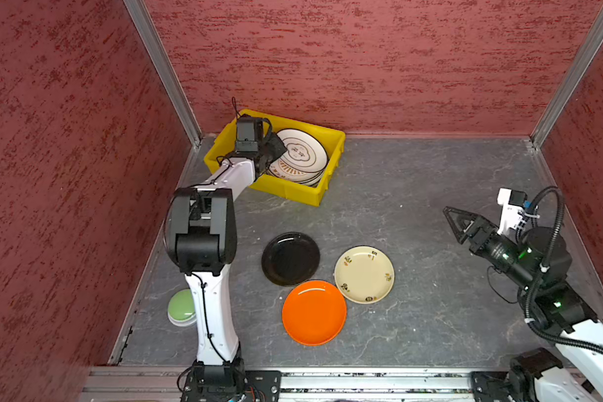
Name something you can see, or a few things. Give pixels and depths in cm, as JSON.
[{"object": "cream yellow plate", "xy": [365, 274], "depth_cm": 91.6}, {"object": "orange plate", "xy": [314, 313], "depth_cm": 84.8}, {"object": "black plate", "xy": [290, 258], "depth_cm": 94.3}]
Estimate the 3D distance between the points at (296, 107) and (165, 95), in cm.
40.1
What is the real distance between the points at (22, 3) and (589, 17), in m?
1.263
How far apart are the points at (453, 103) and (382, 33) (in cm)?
35.1
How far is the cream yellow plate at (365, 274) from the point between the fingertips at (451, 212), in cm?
29.9
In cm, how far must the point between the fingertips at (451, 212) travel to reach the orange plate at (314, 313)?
40.1
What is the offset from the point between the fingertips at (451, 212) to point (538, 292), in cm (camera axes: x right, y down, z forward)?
9.1, 11.0, -17.3
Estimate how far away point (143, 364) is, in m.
0.787
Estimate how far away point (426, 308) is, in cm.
87.2
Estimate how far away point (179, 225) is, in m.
0.582
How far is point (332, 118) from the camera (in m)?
1.234
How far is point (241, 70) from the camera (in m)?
1.078
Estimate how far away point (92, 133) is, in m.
0.781
